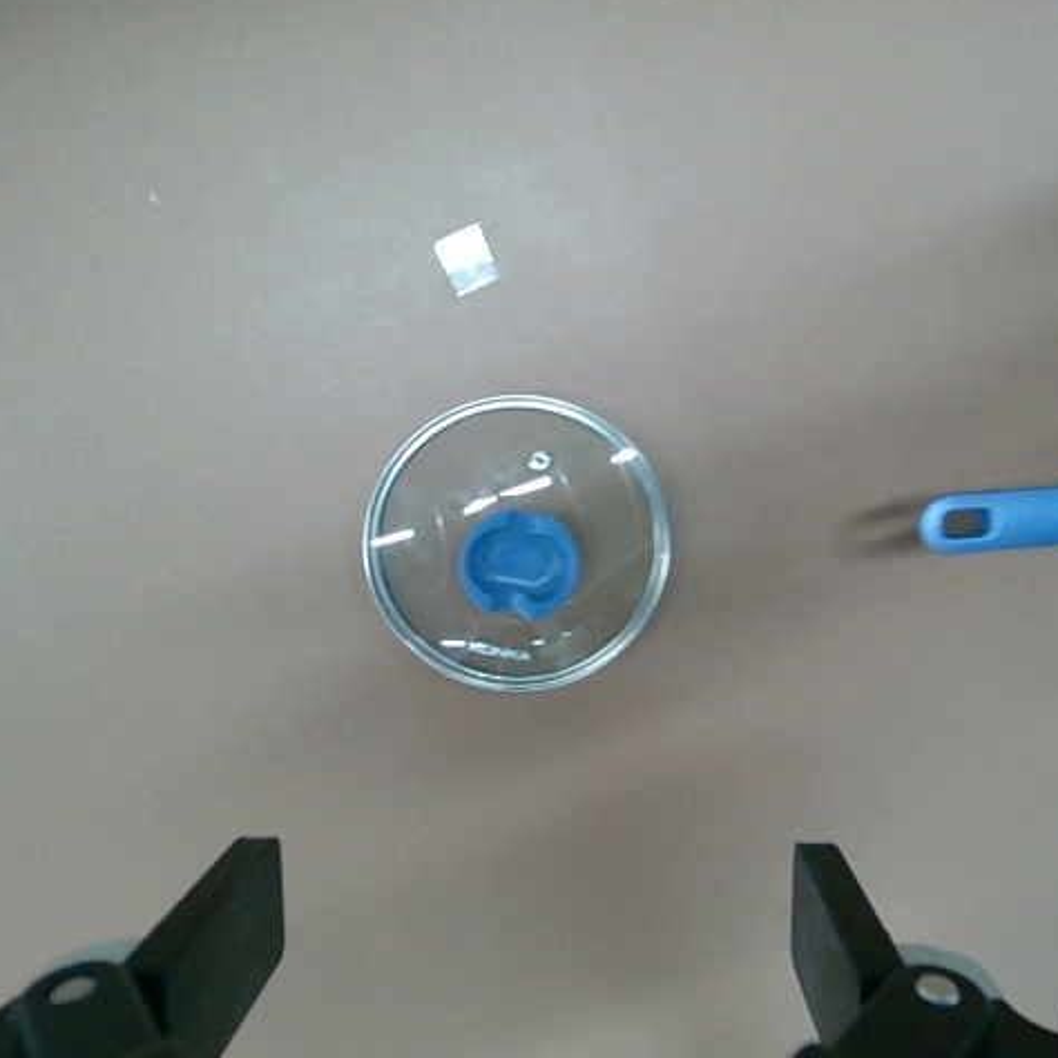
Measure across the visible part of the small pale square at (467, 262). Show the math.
Real span ≈ 3.1 cm
Opposite edges: (455, 233), (479, 288)
Span in pixels = √((479 - 455)² + (288 - 233)²) = 60 px
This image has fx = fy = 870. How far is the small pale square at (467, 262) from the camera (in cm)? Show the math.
Depth = focal length · real span / span in pixels = 870 · 3.1 / 60 = 45.0 cm
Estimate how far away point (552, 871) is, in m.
0.535
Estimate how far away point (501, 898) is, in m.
0.535
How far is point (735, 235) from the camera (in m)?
0.475
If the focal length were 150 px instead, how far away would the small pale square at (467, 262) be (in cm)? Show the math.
Depth = focal length · real span / span in pixels = 150 · 3.1 / 60 = 7.8 cm
